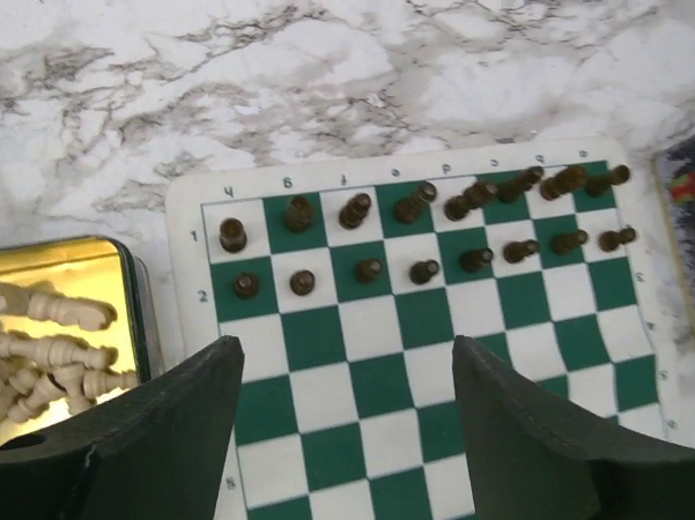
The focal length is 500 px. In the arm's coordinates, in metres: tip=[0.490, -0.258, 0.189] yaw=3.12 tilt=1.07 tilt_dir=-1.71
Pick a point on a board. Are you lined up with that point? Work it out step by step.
Board: pixel (346, 467)
Where the gripper would land if it went straight down: (297, 362)
Error right in the picture ~ 0.031 m
Error up in the picture ~ -0.063 m
Picture right, in the arm's axes = (cos(yaw), sin(yaw)) = (cos(3.12), sin(3.12)) = (-1.000, 0.022)
Picture up, in the arm's axes = (-sin(yaw), cos(yaw)) = (-0.022, -1.000)
Move = error right * picture right + error up * picture up = 0.031 * (-1.000, 0.022) + (-0.063) * (-0.022, -1.000) = (-0.030, 0.064) m
New position = tip + move = (0.490, -0.258) + (-0.030, 0.064) = (0.460, -0.194) m
Distance to move = sqrt((-0.030)**2 + 0.064**2) = 0.071 m
Lined up (within 0.02 m)? 0.071 >= 0.02, so no
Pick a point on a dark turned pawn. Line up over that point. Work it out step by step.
Dark turned pawn: pixel (615, 178)
Where the gripper would land if it went straight down: (297, 362)
Error right in the picture ~ 0.214 m
Error up in the picture ~ 0.127 m
Picture right, in the arm's axes = (cos(yaw), sin(yaw)) = (cos(3.12), sin(3.12)) = (-1.000, 0.022)
Picture up, in the arm's axes = (-sin(yaw), cos(yaw)) = (-0.022, -1.000)
Move = error right * picture right + error up * picture up = 0.214 * (-1.000, 0.022) + 0.127 * (-0.022, -1.000) = (-0.217, -0.122) m
New position = tip + move = (0.490, -0.258) + (-0.217, -0.122) = (0.273, -0.380) m
Distance to move = sqrt((-0.217)**2 + (-0.122)**2) = 0.249 m
Already lined up (within 0.02 m)? 0.249 >= 0.02, so no
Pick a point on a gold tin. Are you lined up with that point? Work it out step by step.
Gold tin: pixel (84, 266)
Where the gripper would land if it went straight down: (297, 362)
Error right in the picture ~ -0.124 m
Error up in the picture ~ 0.054 m
Picture right, in the arm's axes = (cos(yaw), sin(yaw)) = (cos(3.12), sin(3.12)) = (-1.000, 0.022)
Picture up, in the arm's axes = (-sin(yaw), cos(yaw)) = (-0.022, -1.000)
Move = error right * picture right + error up * picture up = -0.124 * (-1.000, 0.022) + 0.054 * (-0.022, -1.000) = (0.123, -0.057) m
New position = tip + move = (0.490, -0.258) + (0.123, -0.057) = (0.613, -0.315) m
Distance to move = sqrt(0.123**2 + (-0.057)**2) = 0.136 m
Lined up (within 0.02 m)? 0.136 >= 0.02, so no
